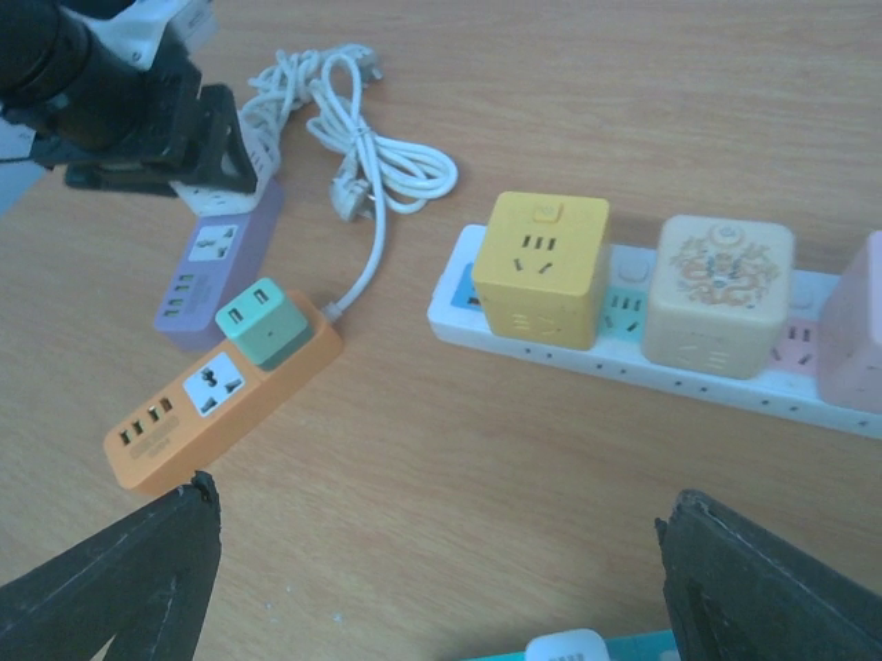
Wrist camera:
Prompt: Does reaching the beige cube at (718, 294) mean moving the hand left or right? Reply in plain English.
Response: My answer: right.

Prompt: Which is closest to the gripper fingers — the yellow cube at (540, 263) or the green adapter at (263, 320)? Reply in plain English.
Response: It's the yellow cube that's closer.

Prompt: In the approach direction, what's the distance between the fingertips and the beige cube at (718, 294)? Report lengths in centimeters. Reply in plain English.
Response: Something like 14.6 cm.

